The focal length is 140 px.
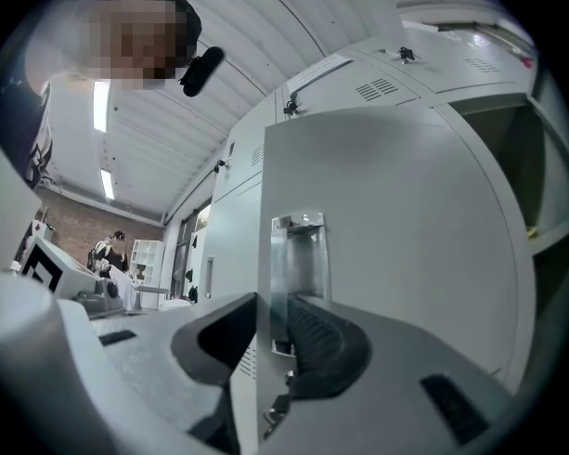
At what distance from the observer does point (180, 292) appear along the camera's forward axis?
228.6cm

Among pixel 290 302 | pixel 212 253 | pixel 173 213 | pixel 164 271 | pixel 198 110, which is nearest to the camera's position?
pixel 290 302

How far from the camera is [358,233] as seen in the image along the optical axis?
10.7 centimetres

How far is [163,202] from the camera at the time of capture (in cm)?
285.1

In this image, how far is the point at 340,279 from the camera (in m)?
0.104

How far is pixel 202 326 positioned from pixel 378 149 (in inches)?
7.71

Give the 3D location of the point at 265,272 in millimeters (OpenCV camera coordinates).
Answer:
(-16, 38, 113)

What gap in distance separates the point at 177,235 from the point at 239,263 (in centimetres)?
385.9

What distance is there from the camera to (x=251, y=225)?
10.44 inches

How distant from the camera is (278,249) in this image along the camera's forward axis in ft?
0.375

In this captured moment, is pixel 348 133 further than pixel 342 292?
Yes

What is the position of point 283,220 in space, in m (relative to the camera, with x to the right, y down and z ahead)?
(-0.001, -0.006, 0.120)

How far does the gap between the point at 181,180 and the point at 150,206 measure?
183.0 centimetres

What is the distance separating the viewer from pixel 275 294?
0.351 feet

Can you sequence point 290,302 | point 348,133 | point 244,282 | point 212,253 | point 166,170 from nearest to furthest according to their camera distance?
point 290,302, point 348,133, point 244,282, point 212,253, point 166,170

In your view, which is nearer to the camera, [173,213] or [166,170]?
[166,170]

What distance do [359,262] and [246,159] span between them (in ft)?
1.245

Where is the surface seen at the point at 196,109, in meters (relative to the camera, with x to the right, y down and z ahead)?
(-0.996, -1.371, 1.140)

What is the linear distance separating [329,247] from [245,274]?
17.9 cm

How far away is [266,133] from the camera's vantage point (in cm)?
14.8

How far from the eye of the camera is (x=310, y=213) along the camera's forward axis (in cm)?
11.7

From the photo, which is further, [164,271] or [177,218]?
[177,218]

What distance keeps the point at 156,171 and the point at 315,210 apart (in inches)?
122.55
